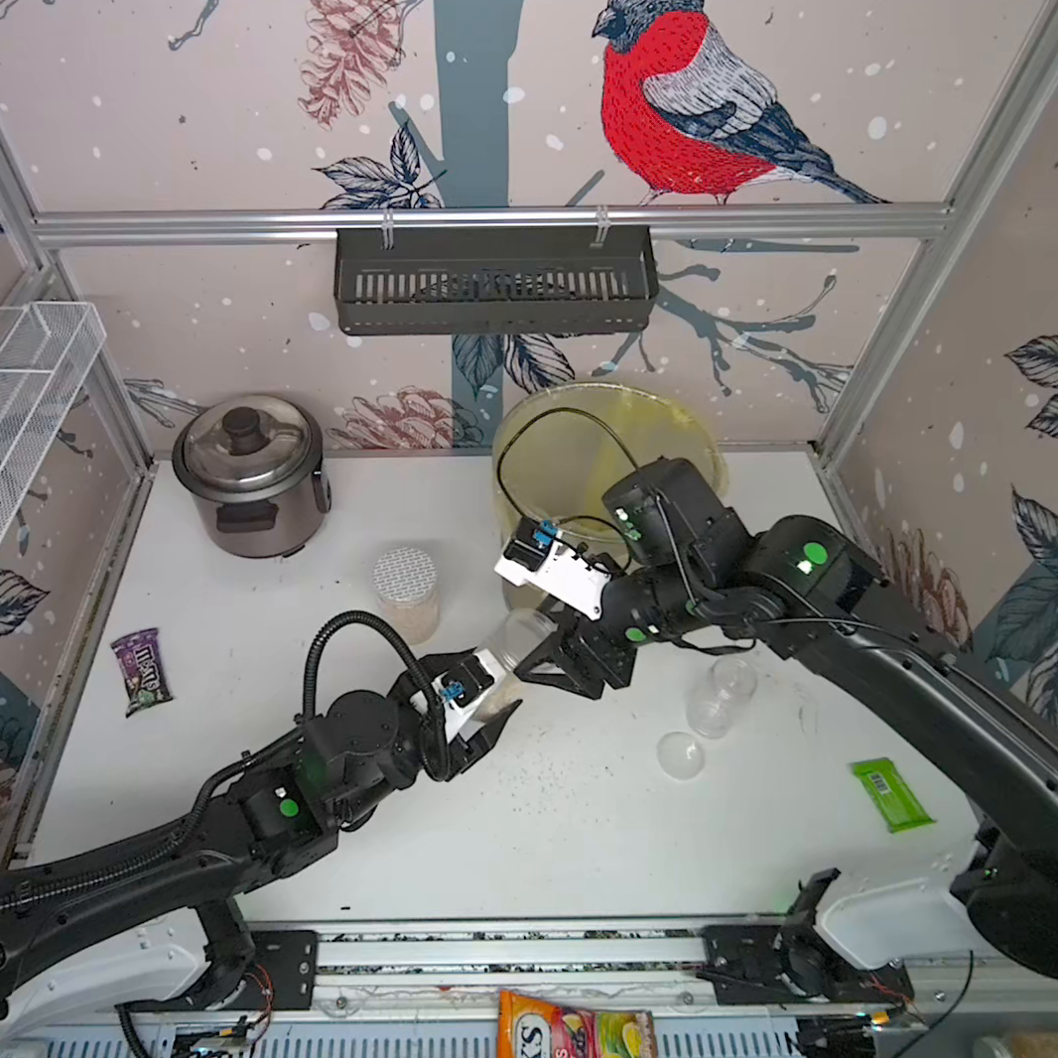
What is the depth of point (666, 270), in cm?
103.4
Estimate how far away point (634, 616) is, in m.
0.55
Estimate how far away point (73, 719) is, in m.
0.94
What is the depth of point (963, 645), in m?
0.94
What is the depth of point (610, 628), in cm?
56.9
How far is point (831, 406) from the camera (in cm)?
121.3
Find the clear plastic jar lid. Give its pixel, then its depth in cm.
(678, 753), 90.8 cm
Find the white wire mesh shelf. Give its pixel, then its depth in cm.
(51, 342), 94.7 cm
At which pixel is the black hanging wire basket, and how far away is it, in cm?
(450, 280), 108.0 cm
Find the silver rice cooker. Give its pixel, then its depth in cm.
(250, 464), 98.7 cm
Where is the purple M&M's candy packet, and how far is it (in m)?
(145, 685), 0.947 m
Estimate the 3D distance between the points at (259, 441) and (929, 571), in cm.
94.8
